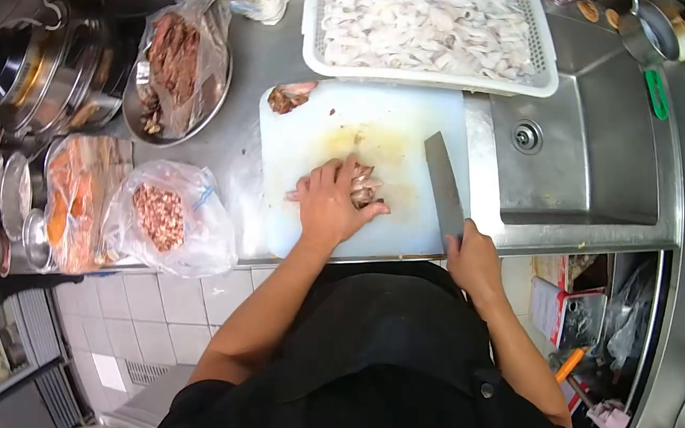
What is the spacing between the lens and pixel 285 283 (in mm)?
478

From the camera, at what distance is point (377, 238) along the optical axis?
0.61 m

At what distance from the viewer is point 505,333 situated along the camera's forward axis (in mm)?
409

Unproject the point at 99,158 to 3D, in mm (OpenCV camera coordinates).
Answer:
(-526, -143, 560)

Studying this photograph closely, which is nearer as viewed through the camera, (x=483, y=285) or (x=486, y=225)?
(x=483, y=285)

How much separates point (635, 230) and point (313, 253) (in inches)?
30.40

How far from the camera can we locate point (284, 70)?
2.205ft

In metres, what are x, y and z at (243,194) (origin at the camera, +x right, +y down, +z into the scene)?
(-0.207, -0.044, 0.665)

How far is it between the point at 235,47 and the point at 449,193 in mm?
567

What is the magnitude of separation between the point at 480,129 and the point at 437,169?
0.506 ft

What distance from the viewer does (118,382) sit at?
1.81m

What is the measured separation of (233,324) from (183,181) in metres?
0.30

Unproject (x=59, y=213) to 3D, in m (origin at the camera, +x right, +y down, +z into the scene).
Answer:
(-0.663, -0.030, 0.551)

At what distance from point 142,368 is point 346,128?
224.3 cm

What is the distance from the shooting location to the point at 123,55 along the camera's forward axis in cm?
55.9

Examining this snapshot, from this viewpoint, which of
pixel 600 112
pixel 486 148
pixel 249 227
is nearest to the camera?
pixel 486 148

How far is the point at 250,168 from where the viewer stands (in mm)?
647

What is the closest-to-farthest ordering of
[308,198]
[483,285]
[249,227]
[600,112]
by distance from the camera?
[483,285], [308,198], [249,227], [600,112]

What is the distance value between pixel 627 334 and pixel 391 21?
4.713 ft

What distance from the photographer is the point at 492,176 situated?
2.003 feet

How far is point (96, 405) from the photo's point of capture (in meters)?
1.93

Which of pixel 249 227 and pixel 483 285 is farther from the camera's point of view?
pixel 249 227

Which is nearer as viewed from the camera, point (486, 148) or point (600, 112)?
point (486, 148)
